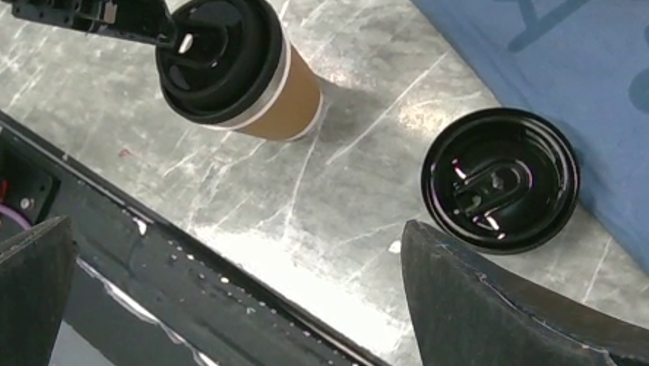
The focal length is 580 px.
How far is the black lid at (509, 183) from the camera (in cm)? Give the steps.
Actual size ≈ 8.8 cm
Opposite edges: (433, 145), (570, 214)
Size in pixels = sqrt((570 - 433)^2 + (214 - 145)^2) = 153 px
Depth = focal length * actual size / size in pixels = 580 * 8.8 / 153 = 33.4 cm
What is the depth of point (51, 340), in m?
0.135
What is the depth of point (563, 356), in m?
0.070
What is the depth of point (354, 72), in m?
0.441
